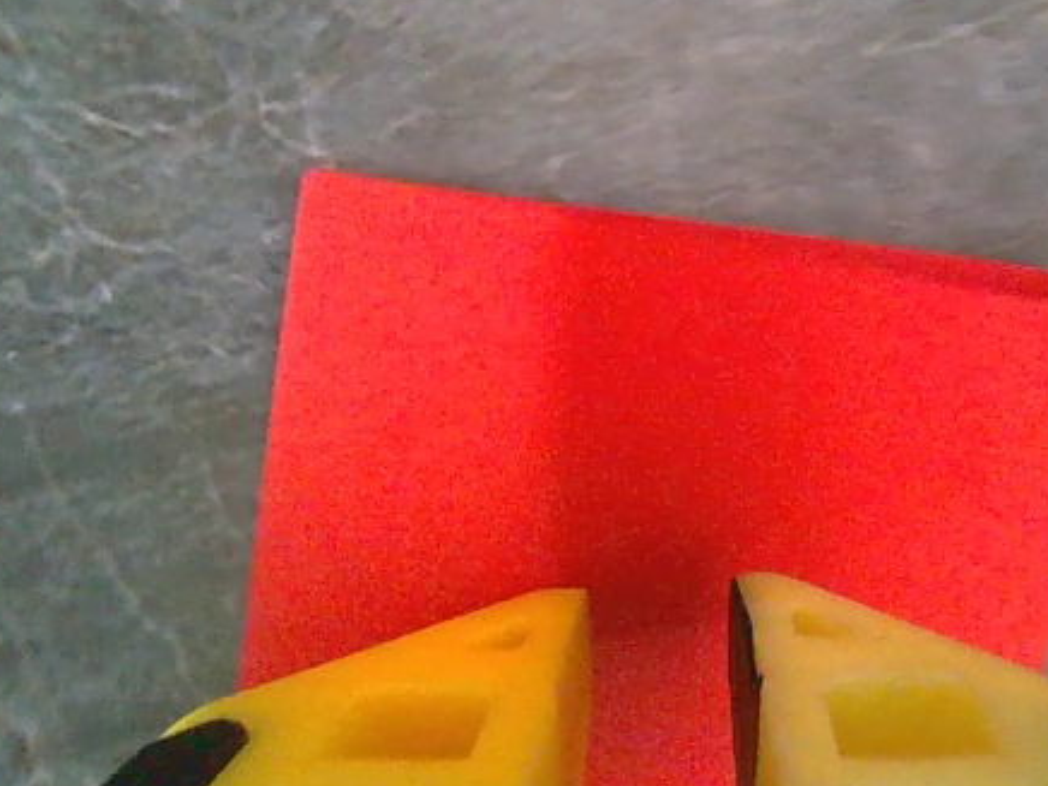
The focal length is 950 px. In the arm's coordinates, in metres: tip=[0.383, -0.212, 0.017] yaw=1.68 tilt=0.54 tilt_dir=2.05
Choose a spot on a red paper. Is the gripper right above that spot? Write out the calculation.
Red paper: at (633, 407)
Going straight down, the gripper lands at: (654, 624)
Gap right in the image ≈ -0.001 m
Gap up in the image ≈ 0.023 m
Image right, in the arm's axes = (cos(yaw), sin(yaw)) = (cos(1.68), sin(1.68)) = (-0.109, 0.994)
Image up, in the arm's axes = (-sin(yaw), cos(yaw)) = (-0.994, -0.109)
Move = gap right * image right + gap up * image up = -0.001 * (-0.109, 0.994) + 0.023 * (-0.994, -0.109) = (-0.023, -0.004) m
New position = tip + move = (0.383, -0.212) + (-0.023, -0.004) = (0.360, -0.216) m
Distance to move = sqrt((-0.023)^2 + (-0.004)^2) = 0.023 m
Lined up (within 0.02 m)? 0.023 >= 0.02, so no
